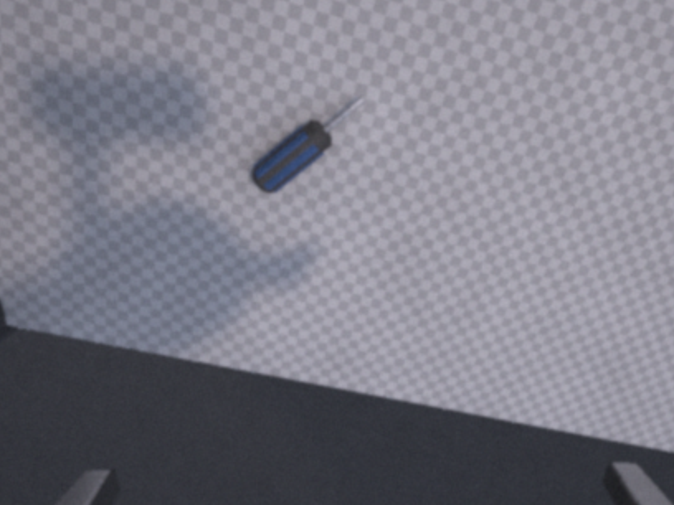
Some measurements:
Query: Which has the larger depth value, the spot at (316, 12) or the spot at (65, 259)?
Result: The spot at (65, 259) is deeper.
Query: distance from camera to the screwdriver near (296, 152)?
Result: Roughly 33.4cm from the viewpoint.
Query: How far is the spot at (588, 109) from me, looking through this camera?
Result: About 33.5cm.
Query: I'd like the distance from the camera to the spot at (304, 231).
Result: Its depth is about 37.6cm.
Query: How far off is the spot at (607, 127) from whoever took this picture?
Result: I'd estimate 33.9cm.
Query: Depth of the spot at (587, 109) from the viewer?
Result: 33.5cm, roughly.
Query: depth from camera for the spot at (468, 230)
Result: It's about 37.0cm away.
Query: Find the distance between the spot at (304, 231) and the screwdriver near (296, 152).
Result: Straight line: 6.4cm.
